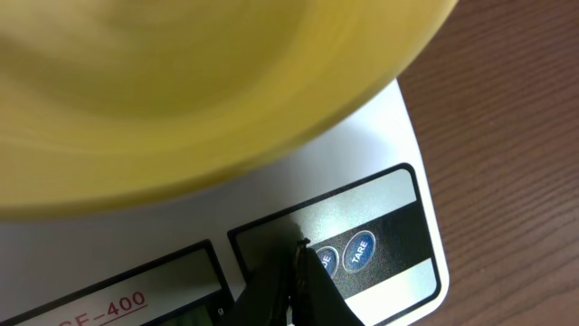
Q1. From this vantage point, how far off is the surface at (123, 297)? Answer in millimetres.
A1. approx. 84 mm

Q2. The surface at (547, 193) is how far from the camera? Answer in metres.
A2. approx. 0.145 m

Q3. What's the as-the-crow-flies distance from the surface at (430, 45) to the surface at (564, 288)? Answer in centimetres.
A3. approx. 13.8 cm

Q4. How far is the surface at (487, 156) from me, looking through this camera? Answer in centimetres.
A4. approx. 13.8 cm

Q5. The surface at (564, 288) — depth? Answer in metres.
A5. approx. 0.146 m

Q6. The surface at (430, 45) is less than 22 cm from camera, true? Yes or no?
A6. yes

